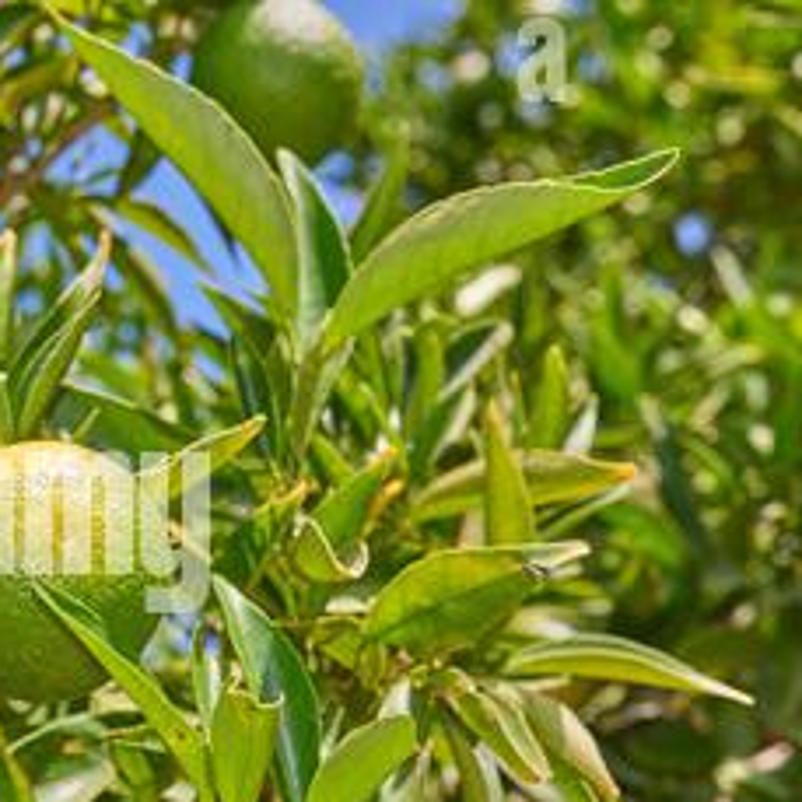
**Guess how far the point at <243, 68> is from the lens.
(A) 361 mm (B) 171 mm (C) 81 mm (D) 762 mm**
(D)

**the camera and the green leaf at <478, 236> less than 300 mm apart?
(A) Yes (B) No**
(B)

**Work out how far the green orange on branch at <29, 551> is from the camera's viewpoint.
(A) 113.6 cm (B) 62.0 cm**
(B)

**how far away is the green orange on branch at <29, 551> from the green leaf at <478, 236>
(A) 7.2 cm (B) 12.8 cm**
(B)

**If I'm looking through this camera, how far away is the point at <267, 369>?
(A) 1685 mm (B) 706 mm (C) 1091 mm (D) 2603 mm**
(B)

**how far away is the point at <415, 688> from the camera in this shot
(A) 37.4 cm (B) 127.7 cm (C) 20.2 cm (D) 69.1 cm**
(D)

